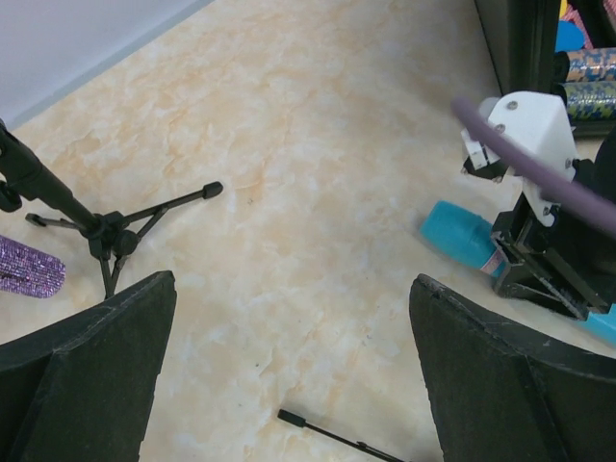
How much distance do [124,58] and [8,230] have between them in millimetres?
251

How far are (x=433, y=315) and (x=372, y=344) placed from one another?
249 mm

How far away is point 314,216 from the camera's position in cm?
41.3

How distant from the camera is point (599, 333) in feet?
1.157

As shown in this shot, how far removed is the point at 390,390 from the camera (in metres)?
0.347

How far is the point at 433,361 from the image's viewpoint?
4.91 inches

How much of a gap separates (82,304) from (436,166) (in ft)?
1.223

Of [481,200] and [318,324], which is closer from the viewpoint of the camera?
[318,324]

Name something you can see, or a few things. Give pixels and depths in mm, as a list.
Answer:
- back stand (65,201): 286 mm

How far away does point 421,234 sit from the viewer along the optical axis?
40.3cm

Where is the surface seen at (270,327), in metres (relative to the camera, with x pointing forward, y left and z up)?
(0.368, 0.033, -0.086)

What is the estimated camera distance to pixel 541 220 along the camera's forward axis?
26.2cm

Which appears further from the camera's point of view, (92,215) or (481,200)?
(481,200)

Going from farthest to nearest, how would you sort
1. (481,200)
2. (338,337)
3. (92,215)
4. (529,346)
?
1. (481,200)
2. (338,337)
3. (92,215)
4. (529,346)

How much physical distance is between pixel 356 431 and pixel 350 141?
28.2cm

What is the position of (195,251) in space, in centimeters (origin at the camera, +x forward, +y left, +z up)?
(39.9, 10.9, -2.0)

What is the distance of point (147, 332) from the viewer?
11.9 centimetres

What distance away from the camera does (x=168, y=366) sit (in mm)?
355
